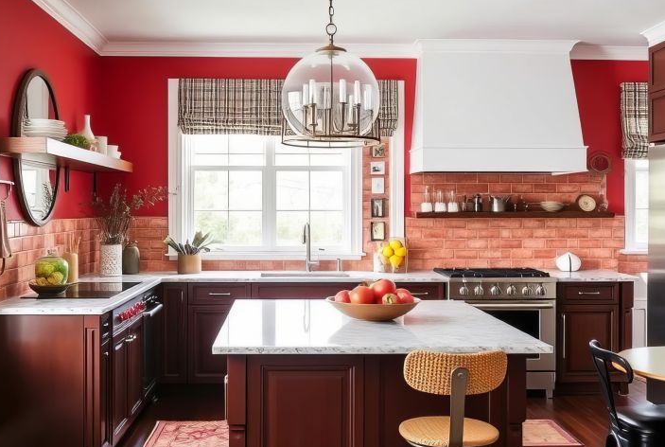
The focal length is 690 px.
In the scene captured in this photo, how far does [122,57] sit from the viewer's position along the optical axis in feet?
18.9

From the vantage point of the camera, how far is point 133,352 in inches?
166

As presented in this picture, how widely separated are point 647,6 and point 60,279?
424 centimetres

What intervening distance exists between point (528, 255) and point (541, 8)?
2.11 metres

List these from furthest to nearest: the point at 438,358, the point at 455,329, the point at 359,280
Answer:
the point at 359,280
the point at 455,329
the point at 438,358

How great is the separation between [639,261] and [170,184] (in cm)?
411

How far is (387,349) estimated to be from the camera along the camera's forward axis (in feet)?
8.28

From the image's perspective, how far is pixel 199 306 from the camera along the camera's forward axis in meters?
5.25

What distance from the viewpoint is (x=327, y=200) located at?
5997mm

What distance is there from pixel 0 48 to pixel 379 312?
255cm

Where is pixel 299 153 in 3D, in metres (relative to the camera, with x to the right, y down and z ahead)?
(-0.29, -0.61, 5.99)

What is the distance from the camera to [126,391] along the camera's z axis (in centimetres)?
403

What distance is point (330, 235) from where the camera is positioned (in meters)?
5.99

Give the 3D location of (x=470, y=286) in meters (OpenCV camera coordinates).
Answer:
(1.05, 0.48, 5.27)

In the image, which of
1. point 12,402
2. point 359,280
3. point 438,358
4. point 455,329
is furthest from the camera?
point 359,280

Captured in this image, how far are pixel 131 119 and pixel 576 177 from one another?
3855 mm

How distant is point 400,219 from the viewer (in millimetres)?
5922

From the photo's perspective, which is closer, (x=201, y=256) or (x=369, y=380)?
(x=369, y=380)

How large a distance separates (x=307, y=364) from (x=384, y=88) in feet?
11.9

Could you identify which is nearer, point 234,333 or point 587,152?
point 234,333

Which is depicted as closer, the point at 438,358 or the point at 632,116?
the point at 438,358

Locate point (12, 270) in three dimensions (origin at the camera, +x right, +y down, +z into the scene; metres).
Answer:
(-1.84, 0.27, 3.87)

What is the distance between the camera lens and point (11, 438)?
11.3ft
